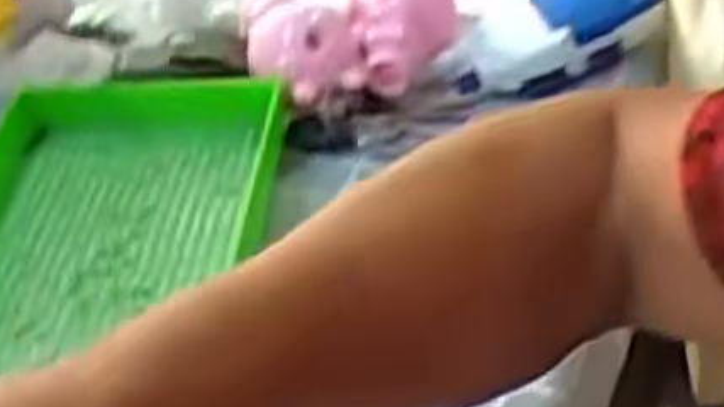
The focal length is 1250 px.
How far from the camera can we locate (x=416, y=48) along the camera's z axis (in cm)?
69.5

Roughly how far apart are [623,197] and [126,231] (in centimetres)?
32.3

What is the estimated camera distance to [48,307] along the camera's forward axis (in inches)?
22.48

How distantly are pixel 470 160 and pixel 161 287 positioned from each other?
0.276 meters

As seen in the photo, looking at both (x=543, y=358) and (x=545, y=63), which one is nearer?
(x=543, y=358)

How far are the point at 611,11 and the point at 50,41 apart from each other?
33.0 centimetres

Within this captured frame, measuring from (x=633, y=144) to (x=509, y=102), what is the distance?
334mm

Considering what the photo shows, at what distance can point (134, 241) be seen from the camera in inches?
25.05

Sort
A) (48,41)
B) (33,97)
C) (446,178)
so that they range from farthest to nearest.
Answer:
(48,41), (33,97), (446,178)

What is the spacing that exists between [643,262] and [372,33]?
1.153ft

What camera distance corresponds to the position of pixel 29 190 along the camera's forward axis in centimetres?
68.8

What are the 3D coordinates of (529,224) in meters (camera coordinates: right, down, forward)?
(0.051, 0.006, 0.379)

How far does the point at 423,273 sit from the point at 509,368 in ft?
0.168

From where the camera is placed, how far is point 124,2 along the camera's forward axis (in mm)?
863

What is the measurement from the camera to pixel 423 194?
360 mm

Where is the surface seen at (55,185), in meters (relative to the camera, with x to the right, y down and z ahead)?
(-0.169, -0.010, 0.693)

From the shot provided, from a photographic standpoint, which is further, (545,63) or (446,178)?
(545,63)

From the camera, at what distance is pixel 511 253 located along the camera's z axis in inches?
14.91

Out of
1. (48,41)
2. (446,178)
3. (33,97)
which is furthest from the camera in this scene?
(48,41)

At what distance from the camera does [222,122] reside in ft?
2.315

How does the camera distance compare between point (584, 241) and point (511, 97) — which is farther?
point (511, 97)

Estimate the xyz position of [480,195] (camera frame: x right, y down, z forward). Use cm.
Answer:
(3.5, -0.2, 37.0)

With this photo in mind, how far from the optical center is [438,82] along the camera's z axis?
0.703 m
